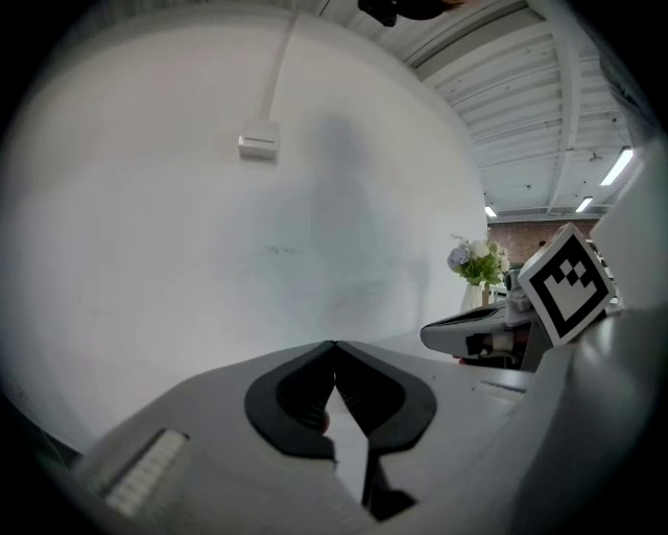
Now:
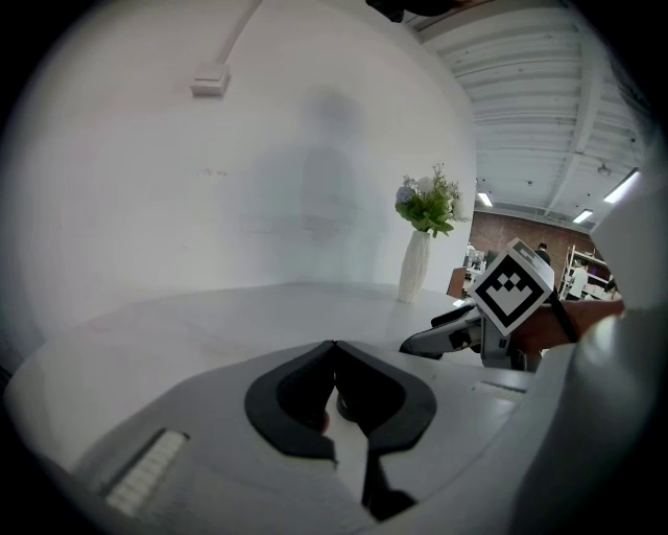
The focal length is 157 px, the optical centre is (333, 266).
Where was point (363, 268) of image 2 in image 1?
[414, 317]
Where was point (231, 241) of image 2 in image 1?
[305, 320]
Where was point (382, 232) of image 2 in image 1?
[427, 280]
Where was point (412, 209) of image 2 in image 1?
[467, 268]
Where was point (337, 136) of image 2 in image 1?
[386, 198]
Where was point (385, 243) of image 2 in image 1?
[429, 290]
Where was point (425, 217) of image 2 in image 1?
[480, 275]
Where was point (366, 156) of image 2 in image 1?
[410, 212]
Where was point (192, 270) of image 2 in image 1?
[264, 353]
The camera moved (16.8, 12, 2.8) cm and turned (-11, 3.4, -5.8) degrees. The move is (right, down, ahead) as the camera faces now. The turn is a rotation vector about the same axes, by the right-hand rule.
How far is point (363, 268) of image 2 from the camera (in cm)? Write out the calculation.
Match in image 1: (414, 317)
Lens distortion: too large to triangulate
Depth ≈ 63.6 cm
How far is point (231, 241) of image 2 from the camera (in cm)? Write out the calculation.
Match in image 1: (305, 320)
Lens distortion: too large to triangulate
Depth ≈ 37.7 cm
